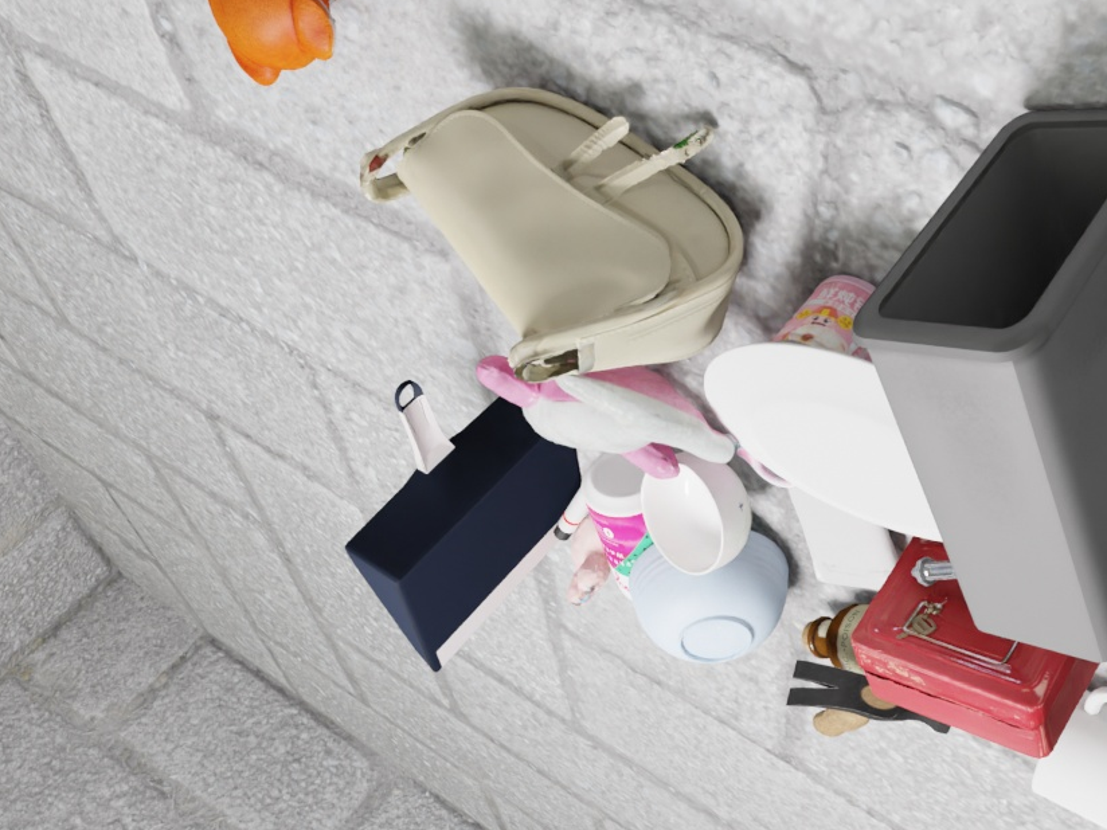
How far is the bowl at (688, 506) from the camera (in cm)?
104.9
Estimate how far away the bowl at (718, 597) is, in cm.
112.4
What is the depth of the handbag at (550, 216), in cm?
81.8
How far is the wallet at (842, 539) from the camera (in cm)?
101.0
